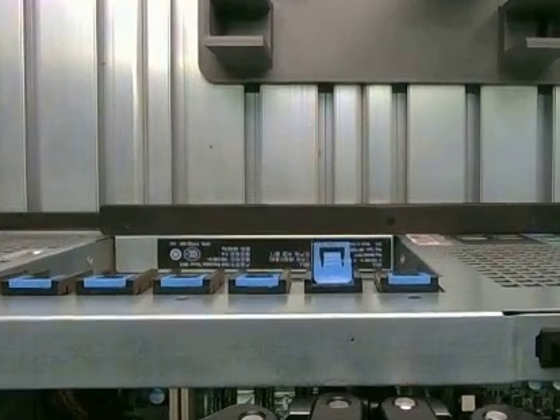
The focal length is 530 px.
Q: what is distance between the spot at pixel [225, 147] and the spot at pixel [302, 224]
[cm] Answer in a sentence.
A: Taking depth into account, the spot at pixel [225, 147] and the spot at pixel [302, 224] are 6.0 centimetres apart.
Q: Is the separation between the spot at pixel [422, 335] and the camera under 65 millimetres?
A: no
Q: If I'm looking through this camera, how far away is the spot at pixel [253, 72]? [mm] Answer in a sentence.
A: Seen from the camera, the spot at pixel [253, 72] lies at a depth of 282 millimetres.
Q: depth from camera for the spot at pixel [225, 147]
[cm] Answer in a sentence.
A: The spot at pixel [225, 147] sits 28.9 centimetres from the camera.
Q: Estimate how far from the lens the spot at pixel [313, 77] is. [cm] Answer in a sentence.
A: Seen from the camera, the spot at pixel [313, 77] lies at a depth of 28.0 centimetres.
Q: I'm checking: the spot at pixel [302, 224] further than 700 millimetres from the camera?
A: no
